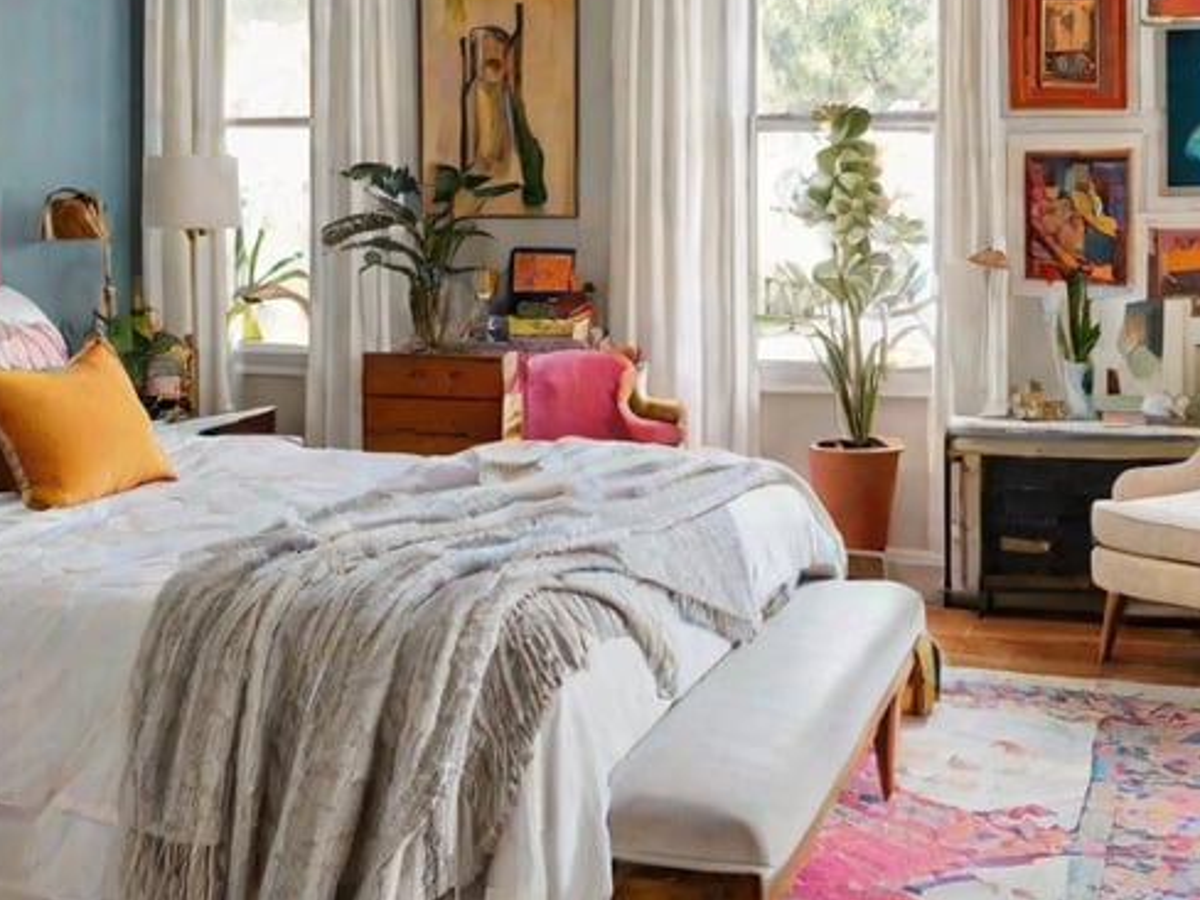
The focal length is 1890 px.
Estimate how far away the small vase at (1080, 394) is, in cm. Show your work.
Edge pixels: (1077, 361), (1079, 420)
Actual size ≈ 18.1 cm
Size in the image = √((1079 - 1077)² + (420 - 361)²) = 59 px
Depth = focal length × actual size / size in the image = 1890 × 18.1 / 59 = 579.8 cm
